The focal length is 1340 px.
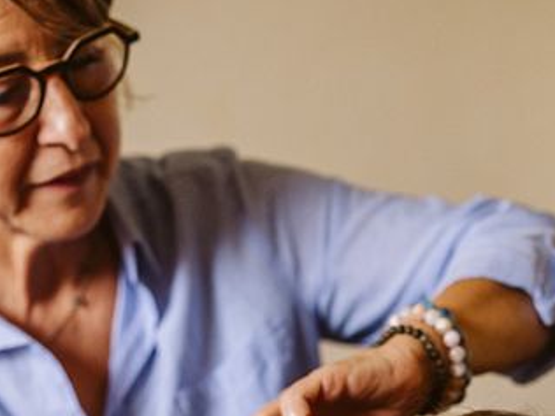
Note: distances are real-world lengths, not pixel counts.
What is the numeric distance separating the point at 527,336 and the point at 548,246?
93mm

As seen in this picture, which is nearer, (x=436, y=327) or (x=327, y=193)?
(x=436, y=327)

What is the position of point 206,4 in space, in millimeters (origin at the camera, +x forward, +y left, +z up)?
(1909, 102, 291)

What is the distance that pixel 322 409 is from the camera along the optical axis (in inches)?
43.6

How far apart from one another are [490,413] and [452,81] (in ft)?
4.45

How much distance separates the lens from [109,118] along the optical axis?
1.23 meters

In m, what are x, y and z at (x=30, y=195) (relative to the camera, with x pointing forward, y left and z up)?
(1.22, 0.22, 0.01)

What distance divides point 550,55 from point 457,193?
397 mm

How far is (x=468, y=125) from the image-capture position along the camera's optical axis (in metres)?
2.50

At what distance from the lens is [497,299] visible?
1292 mm

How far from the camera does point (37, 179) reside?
1205 millimetres

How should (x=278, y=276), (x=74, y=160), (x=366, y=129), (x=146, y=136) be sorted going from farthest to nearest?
(x=366, y=129)
(x=146, y=136)
(x=278, y=276)
(x=74, y=160)

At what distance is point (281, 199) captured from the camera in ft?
4.77

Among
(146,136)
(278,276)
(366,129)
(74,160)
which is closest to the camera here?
(74,160)

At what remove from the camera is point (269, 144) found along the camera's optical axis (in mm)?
2060

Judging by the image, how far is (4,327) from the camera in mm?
1282

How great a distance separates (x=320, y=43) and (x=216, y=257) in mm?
793

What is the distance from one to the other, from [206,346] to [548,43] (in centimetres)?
149

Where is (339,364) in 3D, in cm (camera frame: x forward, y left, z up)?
(111, -5, -13)

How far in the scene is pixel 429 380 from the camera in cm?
119

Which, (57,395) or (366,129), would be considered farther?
(366,129)

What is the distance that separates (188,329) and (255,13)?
0.76 m

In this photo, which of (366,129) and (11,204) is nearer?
(11,204)
